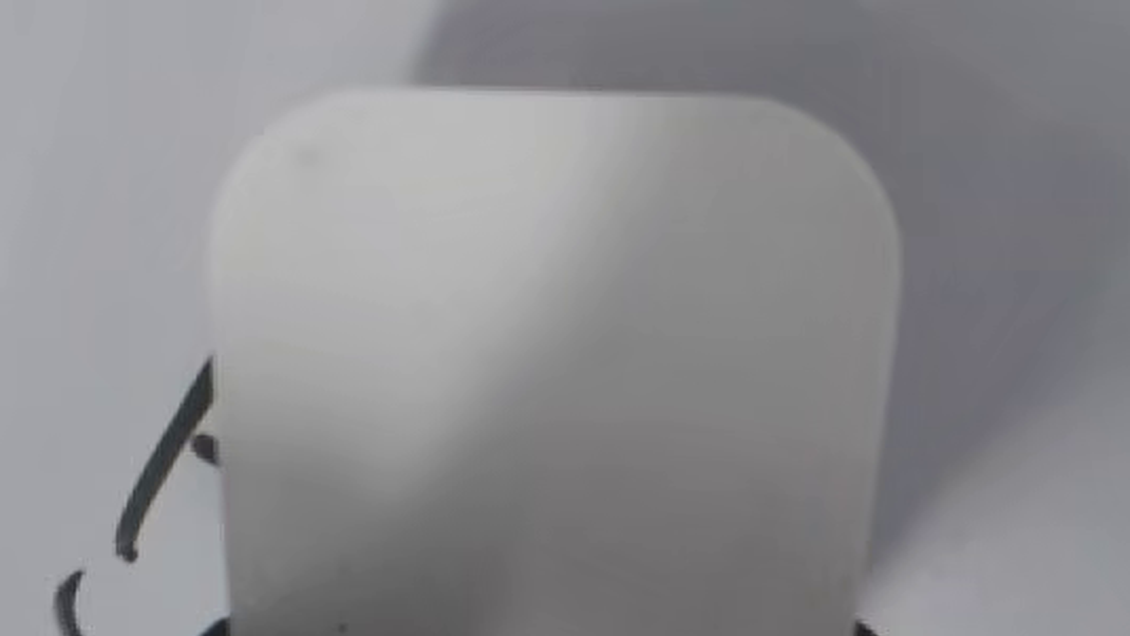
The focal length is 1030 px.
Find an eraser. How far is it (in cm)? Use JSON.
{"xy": [554, 508], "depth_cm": 9.6}
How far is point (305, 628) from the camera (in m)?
0.099
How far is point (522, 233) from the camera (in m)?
0.089
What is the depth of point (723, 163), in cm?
8.7
